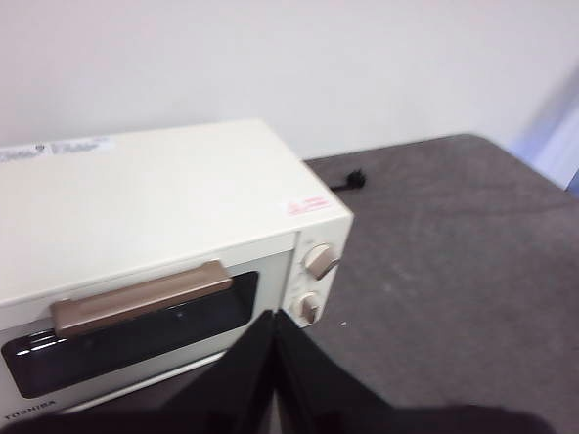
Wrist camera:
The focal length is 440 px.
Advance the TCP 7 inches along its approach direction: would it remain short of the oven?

Yes

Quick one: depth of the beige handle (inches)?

Approximately 13.4 inches

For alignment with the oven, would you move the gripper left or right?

Left

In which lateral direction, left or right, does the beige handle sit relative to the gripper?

Left

